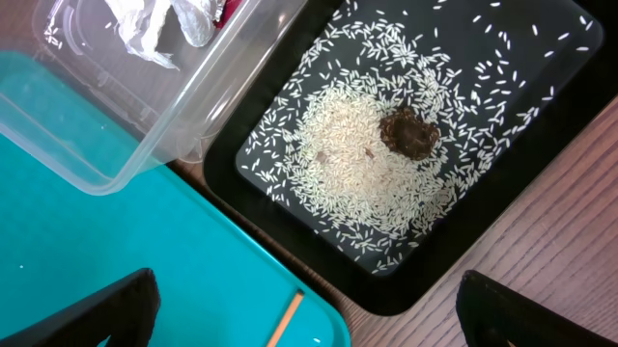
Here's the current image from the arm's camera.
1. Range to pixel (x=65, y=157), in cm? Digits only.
17.8
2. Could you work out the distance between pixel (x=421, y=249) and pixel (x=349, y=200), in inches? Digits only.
2.8
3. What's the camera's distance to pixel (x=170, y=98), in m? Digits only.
0.263
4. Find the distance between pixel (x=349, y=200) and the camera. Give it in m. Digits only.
0.257
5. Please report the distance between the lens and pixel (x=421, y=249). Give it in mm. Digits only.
254
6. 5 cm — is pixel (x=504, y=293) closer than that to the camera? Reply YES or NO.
NO
